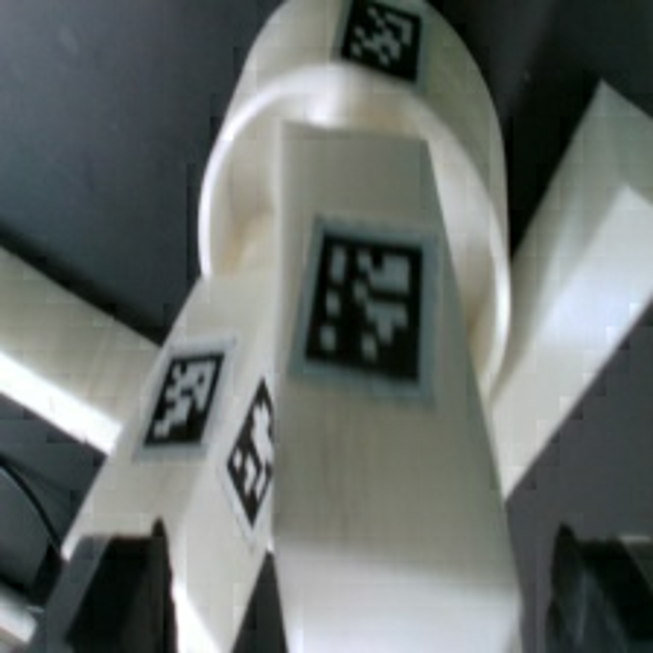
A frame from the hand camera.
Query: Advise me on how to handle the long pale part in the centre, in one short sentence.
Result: Grip it by its opposite long sides, keeping its printed marker uncovered.
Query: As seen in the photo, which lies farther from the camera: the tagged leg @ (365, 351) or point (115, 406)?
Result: point (115, 406)
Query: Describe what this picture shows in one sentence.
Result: Several pale, blocky parts and a round, hollow piece lie on a dark surface, some with square black-and-white markers, with dark gripper fingers at the bottom edge.
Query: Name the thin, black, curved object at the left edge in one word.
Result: Cable
